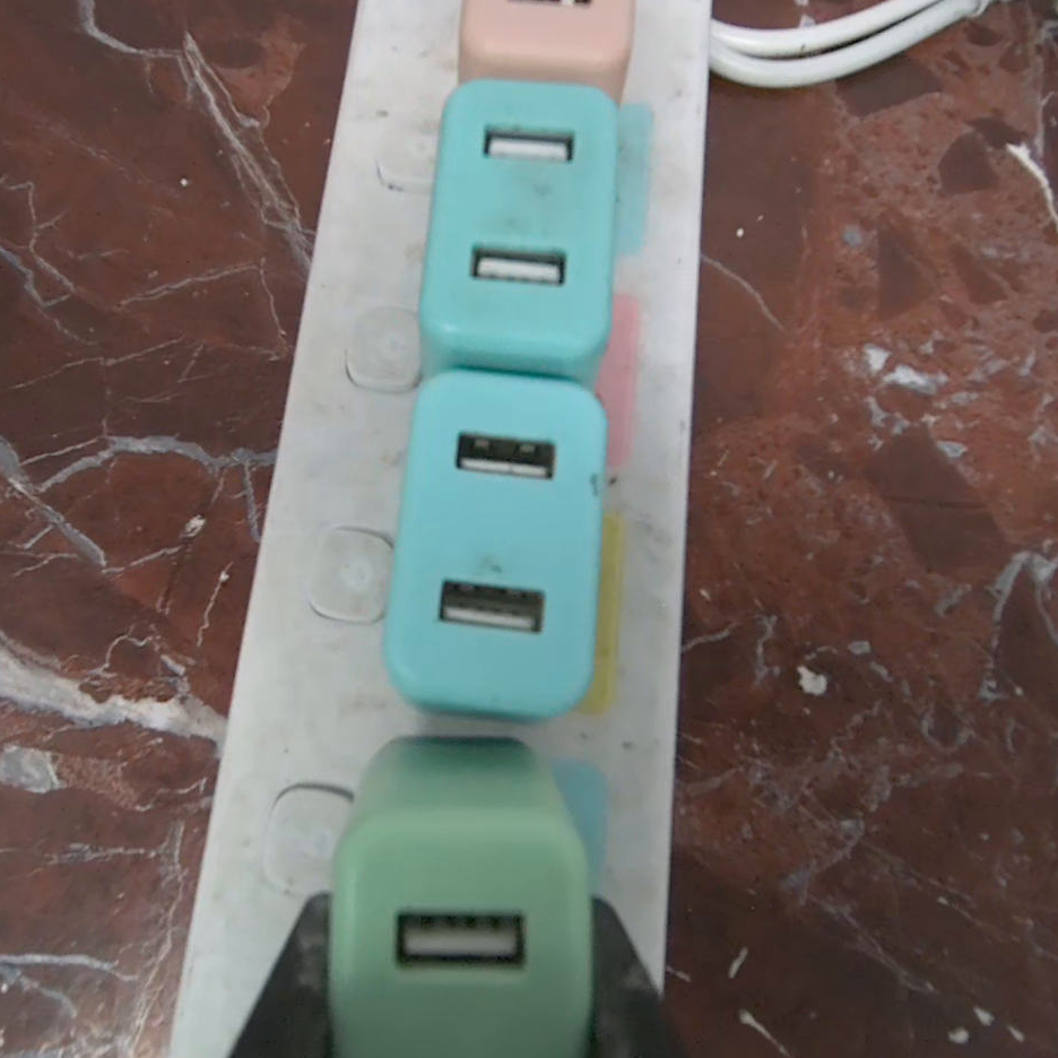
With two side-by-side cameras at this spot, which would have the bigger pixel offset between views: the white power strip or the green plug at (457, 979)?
The green plug.
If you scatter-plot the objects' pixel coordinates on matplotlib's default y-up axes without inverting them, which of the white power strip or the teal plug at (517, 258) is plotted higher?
The white power strip.
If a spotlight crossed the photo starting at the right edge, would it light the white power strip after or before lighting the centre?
After.
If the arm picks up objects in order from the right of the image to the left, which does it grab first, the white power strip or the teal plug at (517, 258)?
The teal plug.
